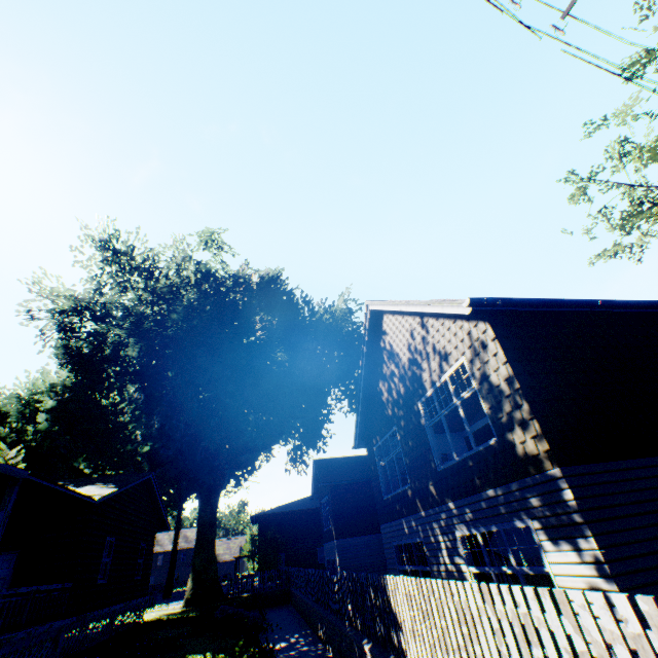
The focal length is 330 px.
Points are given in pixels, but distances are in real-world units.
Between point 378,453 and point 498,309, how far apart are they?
30.2ft

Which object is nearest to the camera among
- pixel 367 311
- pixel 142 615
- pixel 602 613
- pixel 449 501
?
pixel 602 613

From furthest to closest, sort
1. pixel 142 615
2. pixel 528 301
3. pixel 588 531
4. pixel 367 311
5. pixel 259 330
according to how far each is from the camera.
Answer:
1. pixel 259 330
2. pixel 142 615
3. pixel 367 311
4. pixel 528 301
5. pixel 588 531

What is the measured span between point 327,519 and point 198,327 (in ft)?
61.0

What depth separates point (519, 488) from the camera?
637 centimetres

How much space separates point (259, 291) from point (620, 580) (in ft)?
100

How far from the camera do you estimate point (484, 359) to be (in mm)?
7340

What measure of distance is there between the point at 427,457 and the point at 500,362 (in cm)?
437

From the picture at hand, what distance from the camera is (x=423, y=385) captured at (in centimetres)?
1009

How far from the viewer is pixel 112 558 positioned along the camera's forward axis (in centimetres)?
1458

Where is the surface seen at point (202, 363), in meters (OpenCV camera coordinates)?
(-10.78, 2.92, 27.92)

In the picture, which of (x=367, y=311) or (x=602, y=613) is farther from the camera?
(x=367, y=311)

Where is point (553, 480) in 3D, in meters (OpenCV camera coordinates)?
(3.85, 2.60, 5.63)

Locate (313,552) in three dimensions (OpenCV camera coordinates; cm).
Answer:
(-194, 2727, 4012)

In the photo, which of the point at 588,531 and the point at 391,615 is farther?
the point at 391,615

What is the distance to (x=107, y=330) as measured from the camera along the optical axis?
2311 cm

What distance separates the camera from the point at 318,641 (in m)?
13.1

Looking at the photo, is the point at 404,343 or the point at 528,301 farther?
the point at 404,343

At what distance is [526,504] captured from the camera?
620 cm

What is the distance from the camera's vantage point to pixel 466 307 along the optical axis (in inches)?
288

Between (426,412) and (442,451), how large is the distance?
22.8 ft

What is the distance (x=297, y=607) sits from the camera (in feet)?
68.0

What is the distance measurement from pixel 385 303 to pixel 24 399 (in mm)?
29644
